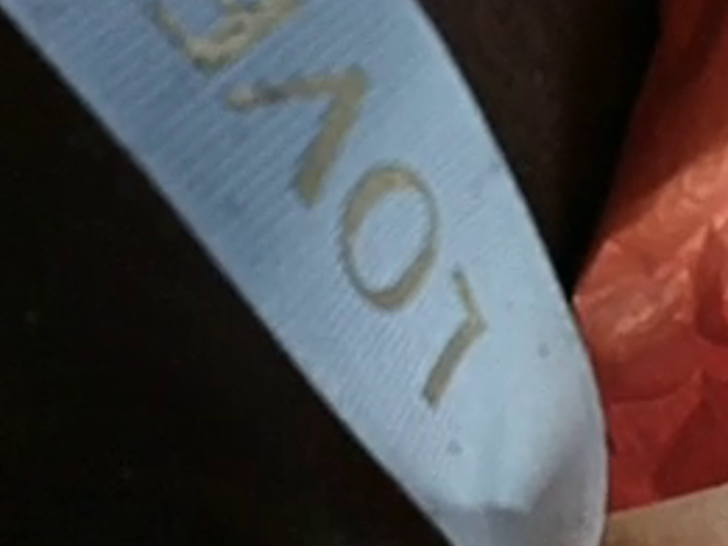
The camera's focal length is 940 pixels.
* **the point at (235, 62)-the point at (573, 299) closer to camera:** point at (235, 62)
* **the point at (695, 107)-the point at (191, 291) closer to camera:** point at (191, 291)
* **the point at (93, 57)-the point at (389, 536) closer to camera:** point at (93, 57)
